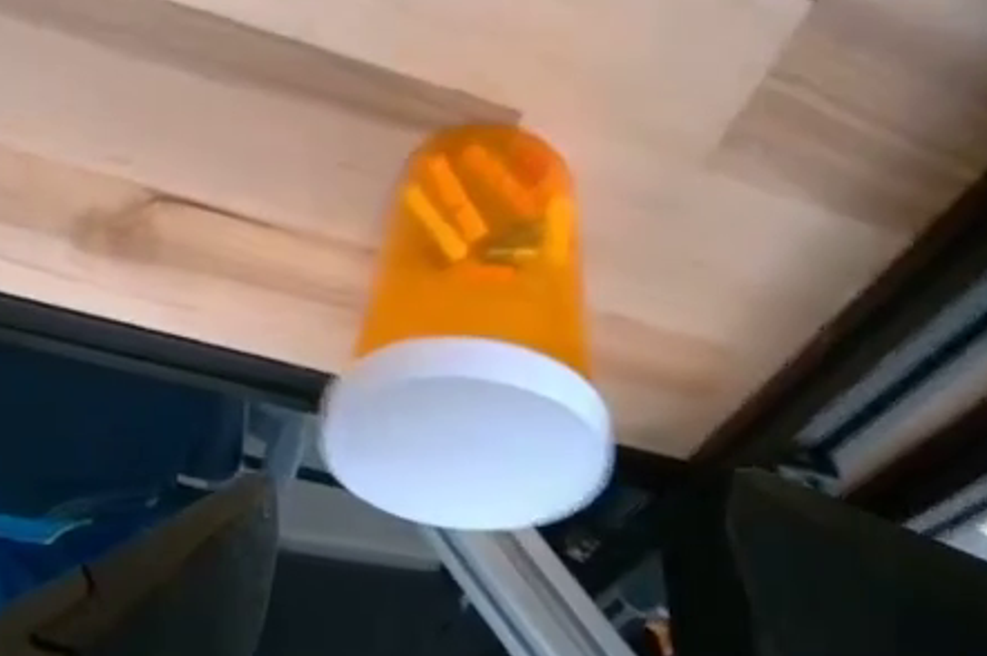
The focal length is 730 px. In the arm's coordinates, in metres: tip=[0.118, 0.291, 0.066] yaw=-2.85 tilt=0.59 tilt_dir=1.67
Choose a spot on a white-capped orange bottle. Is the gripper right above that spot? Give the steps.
White-capped orange bottle: at (467, 438)
Where the gripper would land: (519, 438)
Error right in the image ~ -0.008 m
Error up in the image ~ -0.001 m
Image right, in the arm's axes = (cos(yaw), sin(yaw)) = (cos(-2.85), sin(-2.85)) = (-0.958, -0.287)
Image up, in the arm's axes = (-sin(yaw), cos(yaw)) = (0.287, -0.958)
Move = error right * image right + error up * image up = -0.008 * (-0.958, -0.287) + (-0.001) * (0.287, -0.958) = (0.007, 0.003) m
Goal = tip + move = (0.118, 0.291) + (0.007, 0.003) = (0.125, 0.294) m
Distance to move = sqrt(0.007**2 + 0.003**2) = 0.008 m
Lined up (within 0.02 m)? 0.008 < 0.02, so yes
